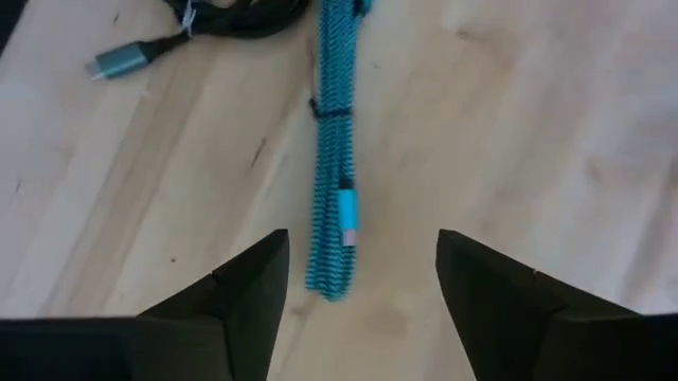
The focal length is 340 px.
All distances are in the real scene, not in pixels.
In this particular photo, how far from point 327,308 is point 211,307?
10.8cm

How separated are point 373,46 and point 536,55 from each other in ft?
0.261

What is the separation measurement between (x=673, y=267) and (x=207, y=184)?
0.224m

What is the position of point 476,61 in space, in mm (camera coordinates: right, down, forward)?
(67, -61, 165)

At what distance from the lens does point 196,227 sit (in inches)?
6.36

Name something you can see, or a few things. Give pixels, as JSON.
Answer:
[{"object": "teal braided cable", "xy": [331, 181]}]

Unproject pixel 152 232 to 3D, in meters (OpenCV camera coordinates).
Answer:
(-0.087, 0.021, 0.161)

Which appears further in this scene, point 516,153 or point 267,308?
point 516,153

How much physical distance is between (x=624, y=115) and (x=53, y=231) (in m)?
0.279

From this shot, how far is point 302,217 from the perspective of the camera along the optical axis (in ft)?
0.531

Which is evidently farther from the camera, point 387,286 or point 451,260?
point 387,286

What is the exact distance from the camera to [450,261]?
9.4 centimetres

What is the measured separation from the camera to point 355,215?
153 mm

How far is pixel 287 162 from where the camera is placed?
16.3 centimetres

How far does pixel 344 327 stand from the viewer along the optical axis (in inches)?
6.31

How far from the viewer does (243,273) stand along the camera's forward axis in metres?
0.074

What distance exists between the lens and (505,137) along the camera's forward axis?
164 mm
